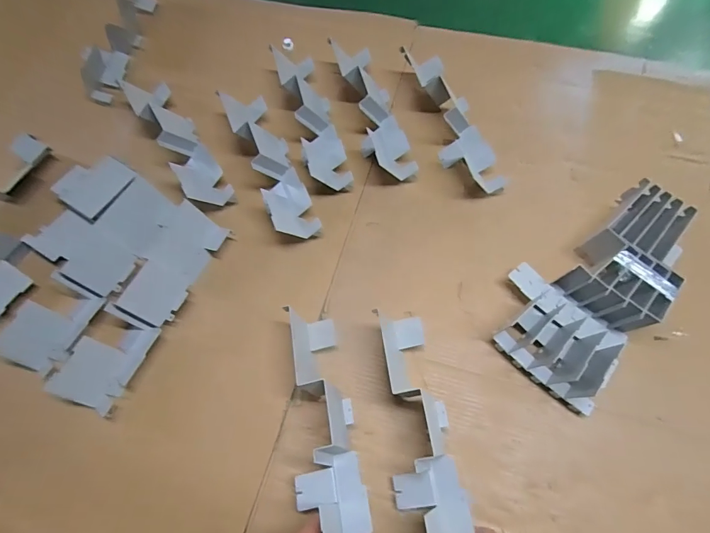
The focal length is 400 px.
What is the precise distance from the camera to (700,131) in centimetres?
71.8

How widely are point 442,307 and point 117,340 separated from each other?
0.512 m

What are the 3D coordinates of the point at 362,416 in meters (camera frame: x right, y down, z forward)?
(0.011, 0.208, 0.549)

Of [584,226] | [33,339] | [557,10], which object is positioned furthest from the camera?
[557,10]

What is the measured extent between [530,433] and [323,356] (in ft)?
0.990

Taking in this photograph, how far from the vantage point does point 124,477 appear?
0.542 meters

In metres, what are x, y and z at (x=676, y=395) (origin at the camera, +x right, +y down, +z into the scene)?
(0.444, 0.178, 0.547)

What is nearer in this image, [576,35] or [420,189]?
[420,189]

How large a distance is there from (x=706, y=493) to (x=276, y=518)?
1.783ft

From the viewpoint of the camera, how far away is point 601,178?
697 mm

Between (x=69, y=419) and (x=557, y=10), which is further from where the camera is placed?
(x=557, y=10)

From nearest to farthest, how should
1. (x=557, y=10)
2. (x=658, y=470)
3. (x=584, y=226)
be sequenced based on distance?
(x=658, y=470) < (x=584, y=226) < (x=557, y=10)

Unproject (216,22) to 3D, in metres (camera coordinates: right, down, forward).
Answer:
(-0.320, -0.562, 0.914)

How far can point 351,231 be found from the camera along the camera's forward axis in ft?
2.192

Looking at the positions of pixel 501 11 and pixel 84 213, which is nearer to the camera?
pixel 84 213

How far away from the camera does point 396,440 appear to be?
0.533 m

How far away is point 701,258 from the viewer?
0.624 m

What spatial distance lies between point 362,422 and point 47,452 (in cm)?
42.5

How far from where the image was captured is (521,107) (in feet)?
2.554

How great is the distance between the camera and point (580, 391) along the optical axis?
51.5 centimetres

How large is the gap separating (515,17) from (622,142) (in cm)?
171.6

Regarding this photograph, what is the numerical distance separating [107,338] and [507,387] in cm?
60.1

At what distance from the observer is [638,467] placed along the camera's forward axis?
20.18 inches
